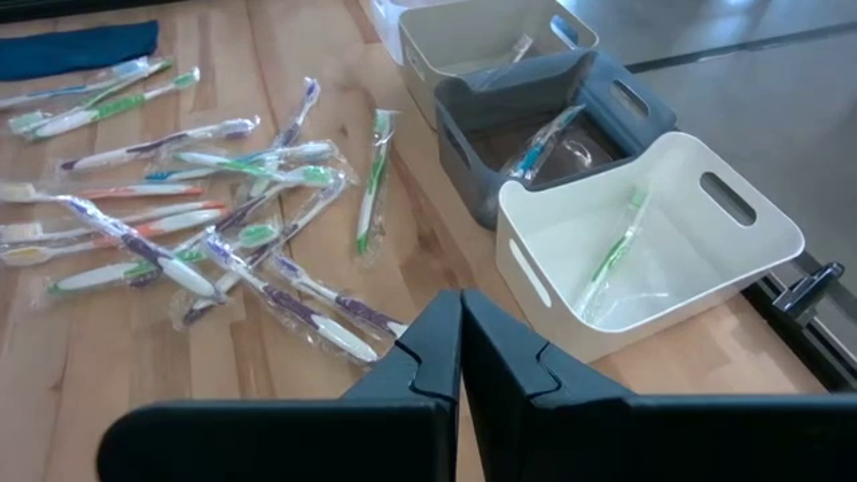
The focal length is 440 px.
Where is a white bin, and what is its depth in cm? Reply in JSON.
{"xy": [698, 256], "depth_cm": 38.8}
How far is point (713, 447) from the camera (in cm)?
3.5
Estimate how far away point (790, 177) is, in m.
1.613
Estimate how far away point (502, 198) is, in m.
0.333
